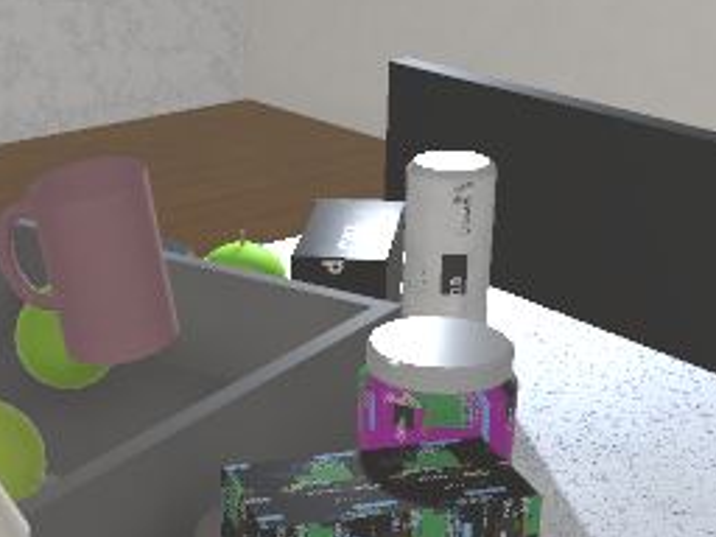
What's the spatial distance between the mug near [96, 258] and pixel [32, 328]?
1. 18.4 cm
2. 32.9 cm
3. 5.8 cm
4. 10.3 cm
4. 10.3 cm
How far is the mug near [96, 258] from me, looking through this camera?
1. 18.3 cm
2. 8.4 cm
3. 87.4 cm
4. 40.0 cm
3. 87.4 cm
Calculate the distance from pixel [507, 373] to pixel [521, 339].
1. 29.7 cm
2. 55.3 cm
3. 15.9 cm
1. 29.7 cm
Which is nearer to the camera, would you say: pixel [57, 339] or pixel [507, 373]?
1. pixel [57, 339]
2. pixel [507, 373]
2. pixel [507, 373]
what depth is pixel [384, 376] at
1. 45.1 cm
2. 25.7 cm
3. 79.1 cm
3. 79.1 cm
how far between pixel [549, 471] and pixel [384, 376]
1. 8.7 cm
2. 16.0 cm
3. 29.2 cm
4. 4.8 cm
2. 16.0 cm
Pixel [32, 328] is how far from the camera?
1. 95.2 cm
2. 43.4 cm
1. 95.2 cm
